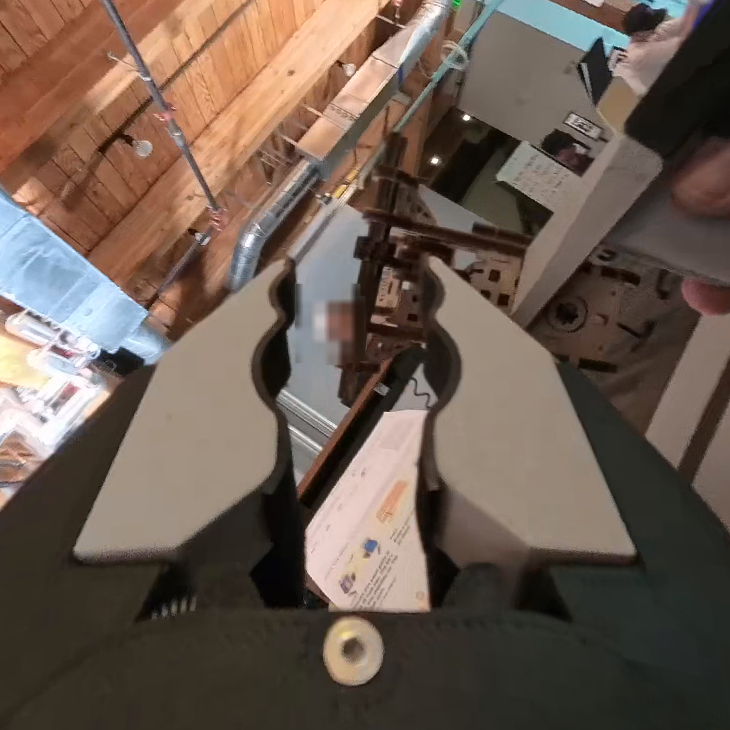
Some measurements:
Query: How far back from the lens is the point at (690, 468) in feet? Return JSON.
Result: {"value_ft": 2.3}
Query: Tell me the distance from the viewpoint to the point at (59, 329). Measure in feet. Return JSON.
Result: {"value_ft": 8.4}
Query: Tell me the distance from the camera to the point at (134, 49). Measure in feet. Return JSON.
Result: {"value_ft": 6.5}
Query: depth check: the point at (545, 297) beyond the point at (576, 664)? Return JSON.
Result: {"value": true}
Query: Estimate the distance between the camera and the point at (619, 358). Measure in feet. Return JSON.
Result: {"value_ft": 11.1}
